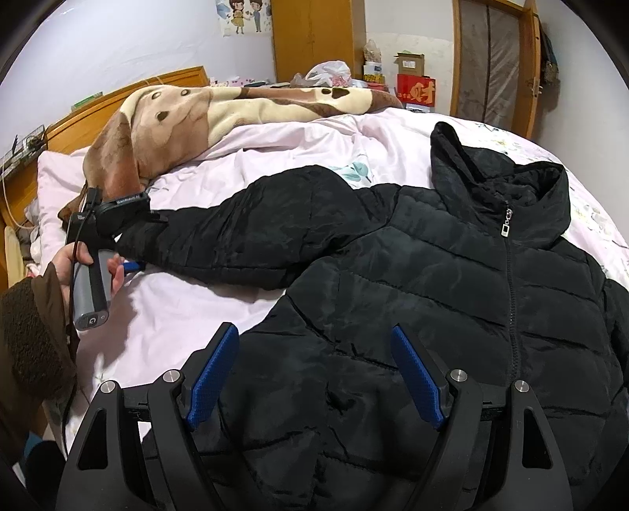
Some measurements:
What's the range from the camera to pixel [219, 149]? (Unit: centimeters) 60 centimeters.
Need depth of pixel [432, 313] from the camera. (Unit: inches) Roughly 7 inches from the viewpoint.
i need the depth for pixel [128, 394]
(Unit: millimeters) It's roughly 61 millimeters from the lens.
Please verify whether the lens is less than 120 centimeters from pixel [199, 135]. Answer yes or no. Yes
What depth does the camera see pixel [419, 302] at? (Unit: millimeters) Depth: 193 millimeters.
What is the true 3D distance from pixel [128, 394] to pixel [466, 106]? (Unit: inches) Looks like 123 inches.
